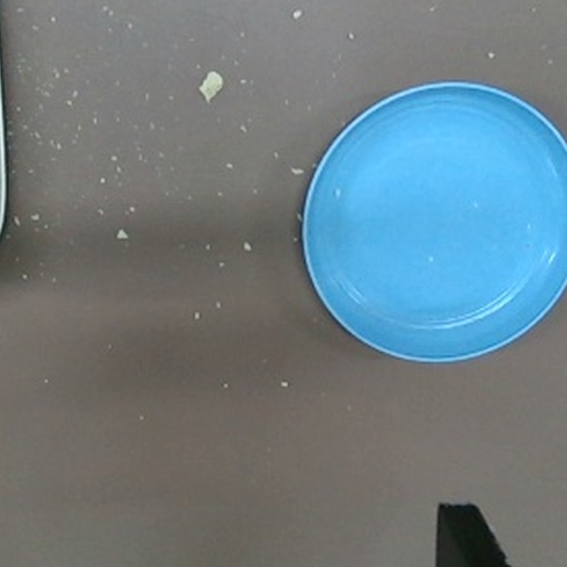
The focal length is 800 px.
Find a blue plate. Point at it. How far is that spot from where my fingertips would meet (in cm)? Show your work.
Where the fingertips would meet: pixel (205, 521), depth ~ 16.4 cm
Blue plate: pixel (446, 200), depth ~ 57.0 cm
Forward = object depth - fingertip depth = 57.0 - 16.4 = 40.6 cm
Right of the fingertips ~ 14.7 cm
Down from the fingertips ~ -7.7 cm
Total distance = sqrt(forward**2 + right**2 + down**2) = sqrt(40.6**2 + 14.7**2 + (-7.7)**2) = 43.9 cm
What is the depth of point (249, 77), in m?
0.55
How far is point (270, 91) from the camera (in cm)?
55.2
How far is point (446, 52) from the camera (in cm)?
55.2
